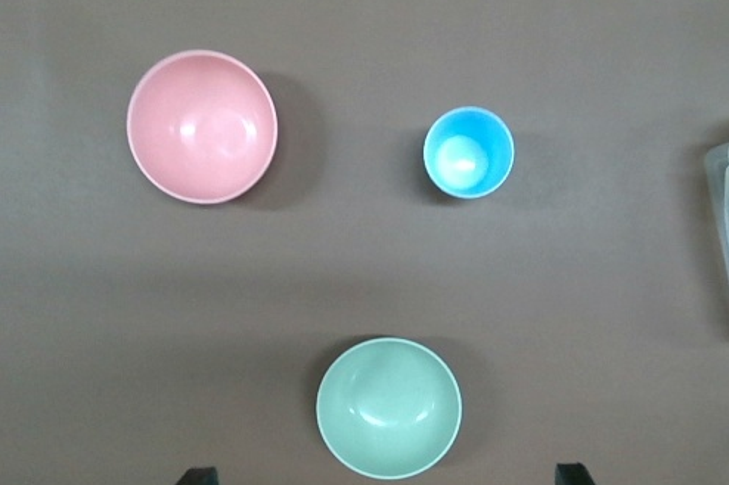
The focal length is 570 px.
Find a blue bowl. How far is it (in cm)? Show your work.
Position in the image: (468, 145)
Edge pixels: (469, 106), (469, 198)
Apparent size = 198 - 106 = 92 px
Physical size: about 8.4 cm
Depth = focal length * physical size / apparent size = 570 * 8.4 / 92 = 52.0 cm
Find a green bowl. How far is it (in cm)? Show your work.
Position in the image: (388, 409)
Edge pixels: (318, 408), (461, 408)
Apparent size = 461 - 318 = 143 px
Physical size: about 13.6 cm
Depth = focal length * physical size / apparent size = 570 * 13.6 / 143 = 54.2 cm
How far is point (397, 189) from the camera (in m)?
0.564
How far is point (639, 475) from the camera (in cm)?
58.6
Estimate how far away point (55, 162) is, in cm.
55.9
